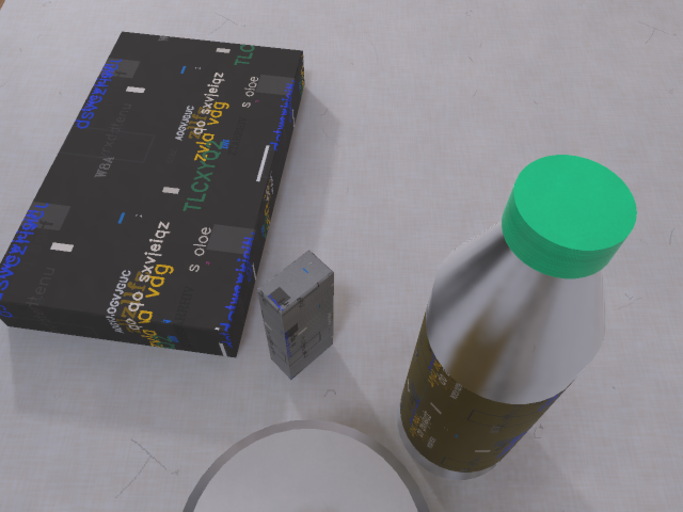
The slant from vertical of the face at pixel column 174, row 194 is 90°.
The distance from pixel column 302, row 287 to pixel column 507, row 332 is 10.2 cm.
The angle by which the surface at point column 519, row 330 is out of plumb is 23°.
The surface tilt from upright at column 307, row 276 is 90°.
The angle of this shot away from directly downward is 33°.
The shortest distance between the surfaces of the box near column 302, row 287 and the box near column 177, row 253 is 1.8 cm.
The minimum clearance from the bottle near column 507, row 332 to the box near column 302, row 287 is 4.4 cm.
